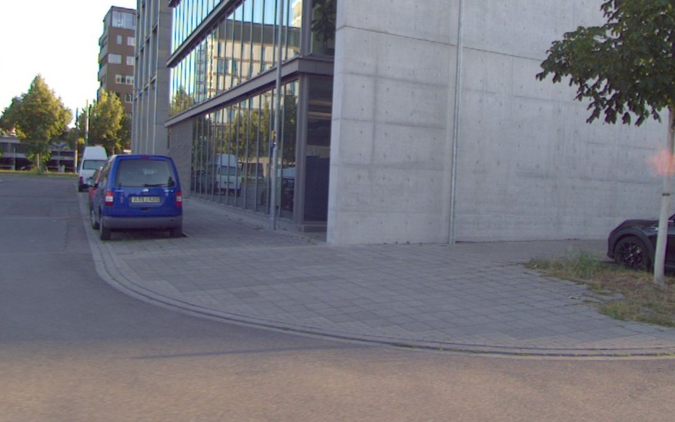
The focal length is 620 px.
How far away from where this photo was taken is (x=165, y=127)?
119 ft

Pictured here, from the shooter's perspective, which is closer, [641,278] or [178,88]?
[641,278]

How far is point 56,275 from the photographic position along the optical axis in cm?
839

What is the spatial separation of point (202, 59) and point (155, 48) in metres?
14.5

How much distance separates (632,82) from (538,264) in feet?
9.95

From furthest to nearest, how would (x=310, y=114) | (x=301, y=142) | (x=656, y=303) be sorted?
(x=310, y=114) → (x=301, y=142) → (x=656, y=303)

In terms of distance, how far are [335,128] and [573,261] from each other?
510 centimetres

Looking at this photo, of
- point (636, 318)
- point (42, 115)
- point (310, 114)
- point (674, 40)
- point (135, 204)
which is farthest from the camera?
point (42, 115)

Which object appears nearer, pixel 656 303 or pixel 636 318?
pixel 636 318

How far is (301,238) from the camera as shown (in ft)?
41.1

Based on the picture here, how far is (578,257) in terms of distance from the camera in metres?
10.6

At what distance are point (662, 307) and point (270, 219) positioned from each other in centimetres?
987

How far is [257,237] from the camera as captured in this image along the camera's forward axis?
41.8ft

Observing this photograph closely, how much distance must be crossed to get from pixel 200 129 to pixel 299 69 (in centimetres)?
1240

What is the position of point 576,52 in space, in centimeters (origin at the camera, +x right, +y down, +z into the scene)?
(374, -240, 990)

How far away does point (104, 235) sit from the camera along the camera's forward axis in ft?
42.7

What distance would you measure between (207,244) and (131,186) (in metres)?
2.69

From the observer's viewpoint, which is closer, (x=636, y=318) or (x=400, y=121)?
(x=636, y=318)

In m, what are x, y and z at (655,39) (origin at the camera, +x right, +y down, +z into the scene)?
(4.25, -2.22, 8.49)

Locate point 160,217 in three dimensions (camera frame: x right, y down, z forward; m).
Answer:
(-3.80, 0.12, 13.22)

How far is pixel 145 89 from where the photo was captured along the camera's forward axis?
1855 inches

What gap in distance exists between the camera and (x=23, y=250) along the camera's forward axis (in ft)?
34.0

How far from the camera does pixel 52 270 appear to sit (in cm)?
883
